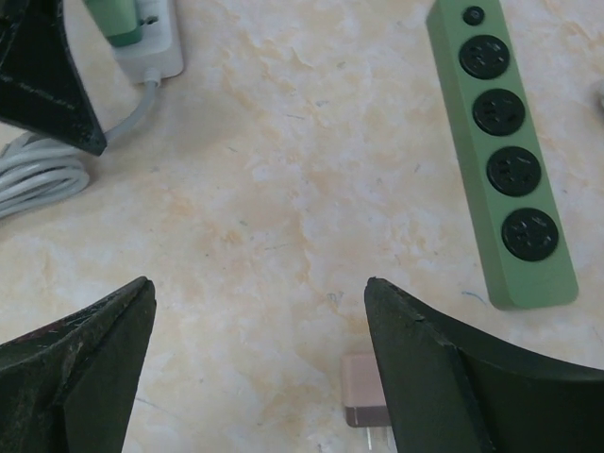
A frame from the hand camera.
**Question:** How long would a straight line from the point at (184,137) to the point at (543,131) be (inches)?
**Answer:** 11.1 in

**Question:** how far past the point at (3,58) is the point at (184,137), depth-wise
In inches, please.
**Answer:** 4.7 in

**Question:** I want to know how far the point at (276,363) is from the camera. In inches, please.
**Answer:** 11.4 in

**Question:** Say which is more distant from the camera: the point at (441,398) or the point at (543,131).
**Answer:** The point at (543,131)

